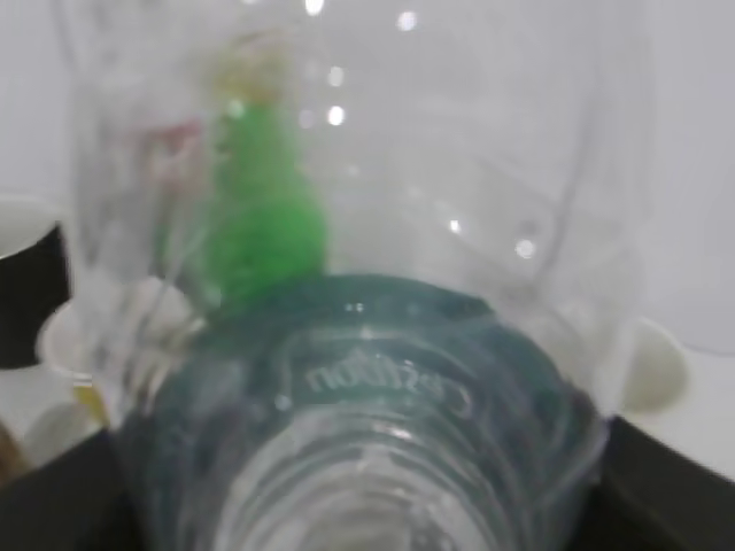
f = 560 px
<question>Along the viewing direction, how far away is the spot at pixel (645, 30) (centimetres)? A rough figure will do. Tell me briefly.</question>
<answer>That's 30 cm.</answer>
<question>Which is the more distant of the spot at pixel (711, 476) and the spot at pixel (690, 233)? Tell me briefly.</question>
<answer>The spot at pixel (690, 233) sits farther back.</answer>
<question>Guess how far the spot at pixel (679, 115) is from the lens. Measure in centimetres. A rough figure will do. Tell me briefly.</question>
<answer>Roughly 32 cm.</answer>
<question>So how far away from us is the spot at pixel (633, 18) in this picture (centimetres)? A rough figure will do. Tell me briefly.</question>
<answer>About 30 cm.</answer>
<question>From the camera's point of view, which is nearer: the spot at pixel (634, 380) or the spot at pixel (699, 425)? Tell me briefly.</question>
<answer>The nearer one is the spot at pixel (634, 380).</answer>
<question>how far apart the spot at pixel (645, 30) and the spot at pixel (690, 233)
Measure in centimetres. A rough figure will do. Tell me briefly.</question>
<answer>Best guess: 13 cm.</answer>
